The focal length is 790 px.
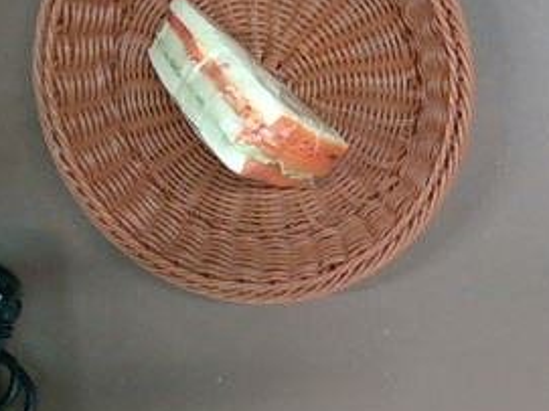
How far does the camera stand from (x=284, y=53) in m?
0.573

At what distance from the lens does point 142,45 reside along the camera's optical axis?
600mm

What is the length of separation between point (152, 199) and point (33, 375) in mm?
188

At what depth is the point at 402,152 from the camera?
0.566m

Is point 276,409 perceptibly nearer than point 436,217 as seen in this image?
No

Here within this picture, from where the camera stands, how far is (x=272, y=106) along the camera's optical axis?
1.570ft

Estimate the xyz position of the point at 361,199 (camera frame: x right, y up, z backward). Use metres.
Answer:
(0.064, 0.004, -0.579)

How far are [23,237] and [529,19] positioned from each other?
1.370ft

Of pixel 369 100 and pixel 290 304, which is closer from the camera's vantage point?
pixel 369 100

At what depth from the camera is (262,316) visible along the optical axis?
24.68 inches

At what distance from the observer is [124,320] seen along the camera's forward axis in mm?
649

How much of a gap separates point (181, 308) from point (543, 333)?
28.7 cm

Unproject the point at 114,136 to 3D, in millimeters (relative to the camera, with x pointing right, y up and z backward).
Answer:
(-113, 48, -607)

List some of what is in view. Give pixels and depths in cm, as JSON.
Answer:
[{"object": "sandwich", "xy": [244, 98], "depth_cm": 48.9}, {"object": "basket", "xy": [375, 225], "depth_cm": 56.1}]

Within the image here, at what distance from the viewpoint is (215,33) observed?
0.527 m

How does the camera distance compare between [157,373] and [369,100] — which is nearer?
[369,100]

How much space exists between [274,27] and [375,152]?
0.112 metres

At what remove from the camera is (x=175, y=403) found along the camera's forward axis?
2.141 ft
